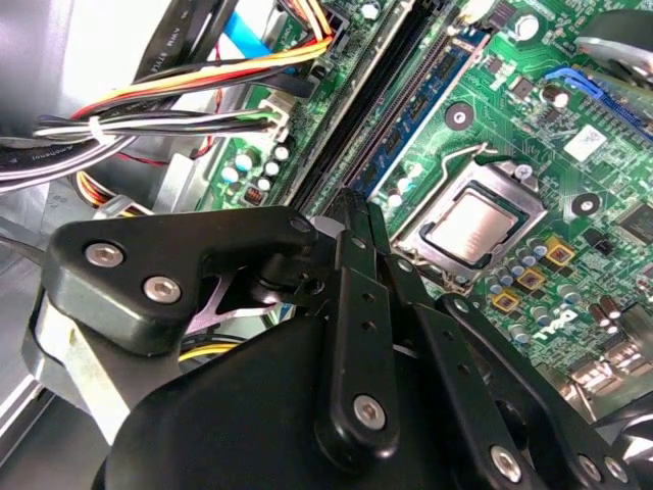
Could you estimate how far pixel (170, 341) is from the camera?
A. 0.117 meters
B. 0.074 meters
Answer: B
I'd like the distance from the camera to pixel (621, 313).
A. 0.049 meters
B. 0.103 meters
C. 0.216 meters
Answer: C
How far is pixel (428, 66) beyond pixel (150, 103) as seen from the camera?
A. 0.044 meters
B. 0.074 meters
C. 0.027 meters
Answer: C
